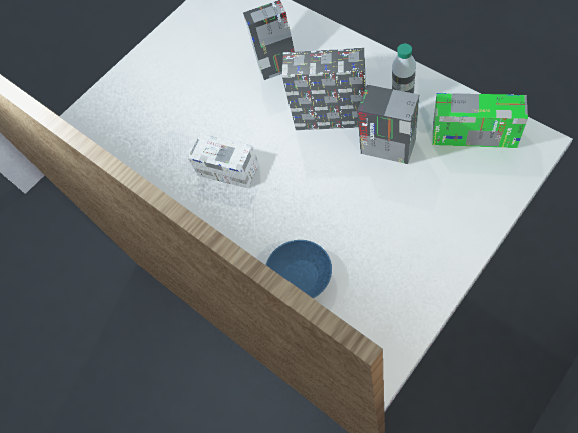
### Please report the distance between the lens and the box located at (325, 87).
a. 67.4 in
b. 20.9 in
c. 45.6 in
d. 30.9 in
c

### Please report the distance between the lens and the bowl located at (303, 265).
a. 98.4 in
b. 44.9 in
b

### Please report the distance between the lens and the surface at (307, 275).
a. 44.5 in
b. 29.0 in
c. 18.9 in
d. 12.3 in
a

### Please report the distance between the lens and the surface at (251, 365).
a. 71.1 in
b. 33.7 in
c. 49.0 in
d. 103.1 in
a

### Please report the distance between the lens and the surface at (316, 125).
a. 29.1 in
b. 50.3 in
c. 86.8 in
b

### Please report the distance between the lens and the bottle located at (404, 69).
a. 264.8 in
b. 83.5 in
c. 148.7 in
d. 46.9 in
d

